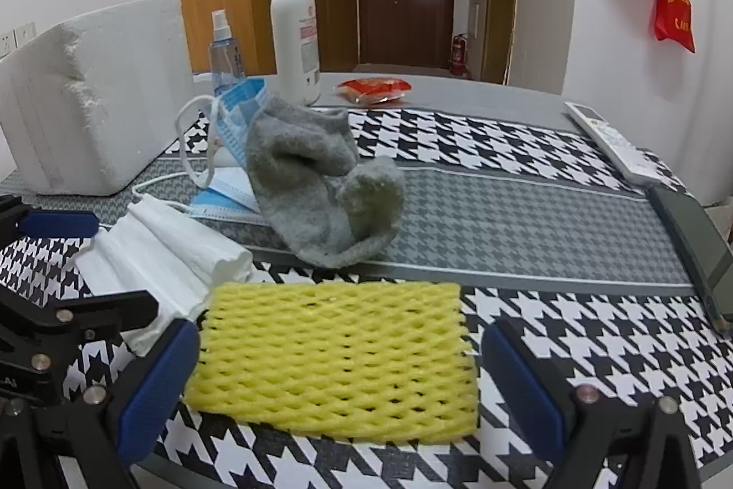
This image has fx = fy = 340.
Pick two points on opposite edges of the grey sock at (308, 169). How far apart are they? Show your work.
Physical span: about 9.0 cm
Opposite edges: (257, 114), (382, 249)
Span in the image = sqrt((382 - 257)^2 + (249 - 114)^2) = 184 px
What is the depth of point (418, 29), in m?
3.19
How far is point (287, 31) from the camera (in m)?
0.31
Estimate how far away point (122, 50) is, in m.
0.22
